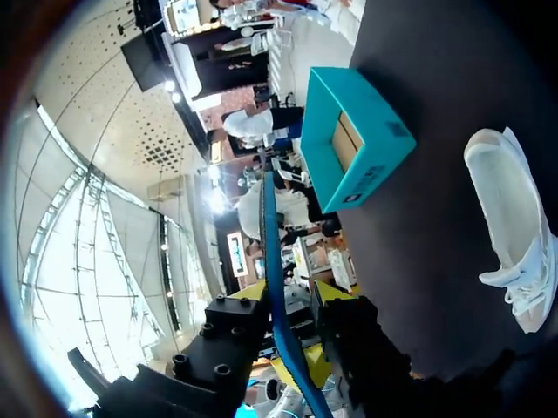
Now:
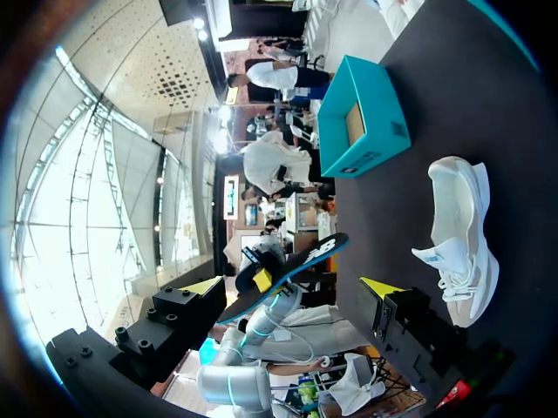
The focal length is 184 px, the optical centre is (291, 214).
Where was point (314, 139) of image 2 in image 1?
[305, 178]
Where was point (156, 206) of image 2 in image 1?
[165, 273]
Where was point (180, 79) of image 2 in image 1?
[165, 145]
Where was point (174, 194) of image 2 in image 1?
[180, 258]
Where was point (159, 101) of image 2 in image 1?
[149, 169]
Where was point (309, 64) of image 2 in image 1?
[281, 105]
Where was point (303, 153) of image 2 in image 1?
[298, 195]
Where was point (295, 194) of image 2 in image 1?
[299, 238]
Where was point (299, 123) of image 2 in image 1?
[286, 166]
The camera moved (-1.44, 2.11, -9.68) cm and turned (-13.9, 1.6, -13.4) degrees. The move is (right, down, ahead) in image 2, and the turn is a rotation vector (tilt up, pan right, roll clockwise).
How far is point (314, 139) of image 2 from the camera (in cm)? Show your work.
Same point in image 1: (305, 178)
Lens distortion: small
With the camera's turn undone = (305, 178) rotated by (13.9, -1.6, 13.4) degrees = (315, 133)
Shift in y = 133 - 139 = -6 px, too small to triangulate
Estimated depth ≈ 263.3 cm
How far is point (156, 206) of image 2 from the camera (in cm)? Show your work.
Same point in image 1: (165, 273)
Lens distortion: too large to triangulate
Estimated depth ≈ 478.8 cm
